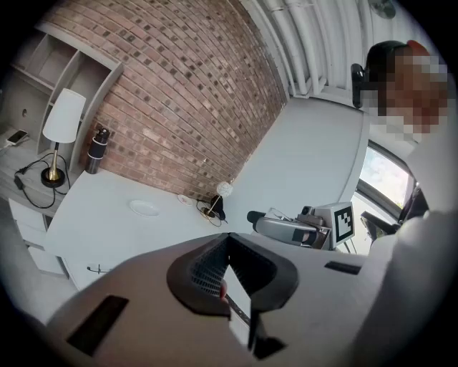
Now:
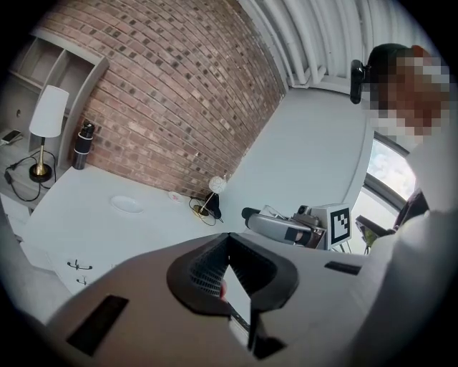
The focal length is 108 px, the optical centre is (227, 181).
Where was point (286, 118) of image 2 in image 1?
[287, 127]
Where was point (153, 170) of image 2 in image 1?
[164, 174]
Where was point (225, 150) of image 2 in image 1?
[230, 156]
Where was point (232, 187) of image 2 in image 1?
[236, 191]
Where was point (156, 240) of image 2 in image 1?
[175, 240]
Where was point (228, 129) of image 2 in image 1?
[234, 137]
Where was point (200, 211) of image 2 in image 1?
[207, 213]
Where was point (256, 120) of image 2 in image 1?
[259, 128]
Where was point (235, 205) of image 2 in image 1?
[239, 207]
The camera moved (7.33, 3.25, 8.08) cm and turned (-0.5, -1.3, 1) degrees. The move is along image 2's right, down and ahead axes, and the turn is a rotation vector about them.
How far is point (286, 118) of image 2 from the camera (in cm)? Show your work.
Same point in image 1: (287, 127)
Lens distortion: too large to triangulate
Depth: about 110.0 cm
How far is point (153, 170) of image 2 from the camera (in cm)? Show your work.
Same point in image 1: (164, 174)
Lens distortion: too large to triangulate
Depth: about 70.9 cm
